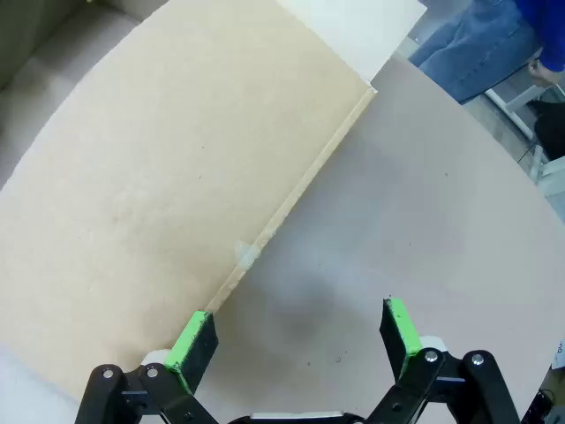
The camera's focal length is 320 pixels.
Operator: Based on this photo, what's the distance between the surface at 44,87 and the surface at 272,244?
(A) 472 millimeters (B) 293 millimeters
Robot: B
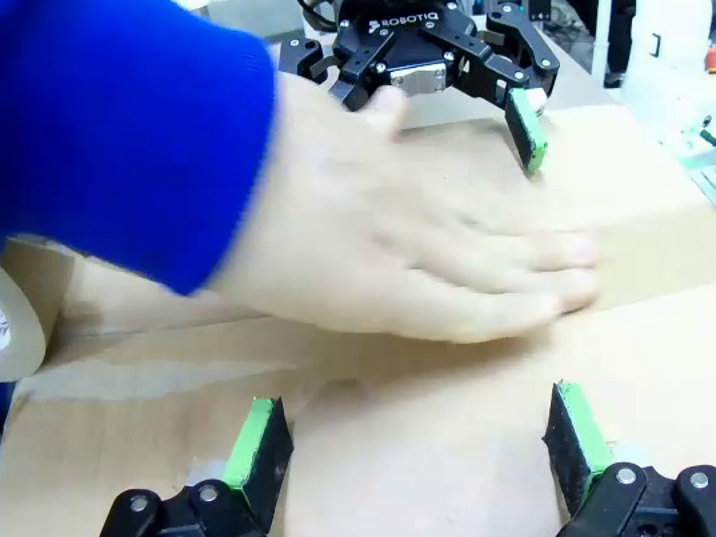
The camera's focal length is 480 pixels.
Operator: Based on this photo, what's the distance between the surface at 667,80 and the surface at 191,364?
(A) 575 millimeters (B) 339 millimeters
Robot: A
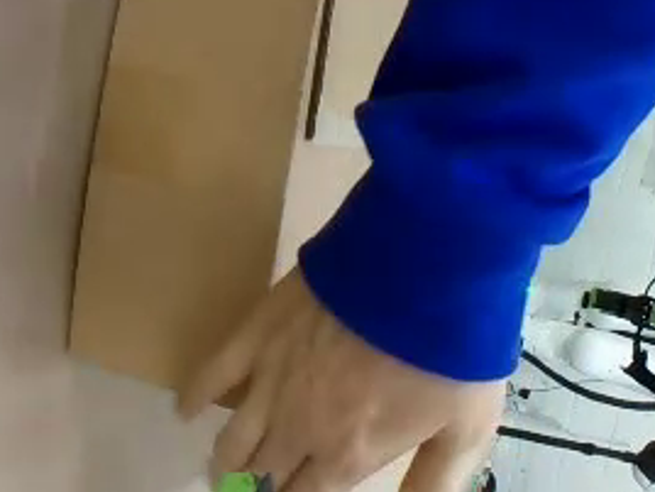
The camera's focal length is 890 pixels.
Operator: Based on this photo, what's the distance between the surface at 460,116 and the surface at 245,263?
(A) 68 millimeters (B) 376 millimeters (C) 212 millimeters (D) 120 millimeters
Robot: D
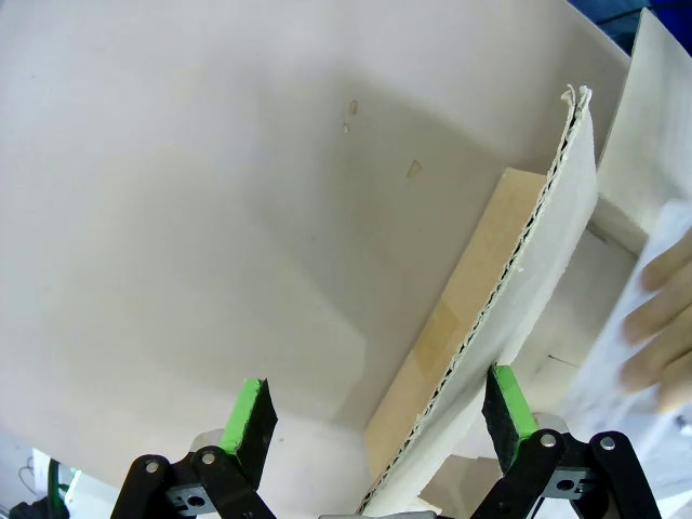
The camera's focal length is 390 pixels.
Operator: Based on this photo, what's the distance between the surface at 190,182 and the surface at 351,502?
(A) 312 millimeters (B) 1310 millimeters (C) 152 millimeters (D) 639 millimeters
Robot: A
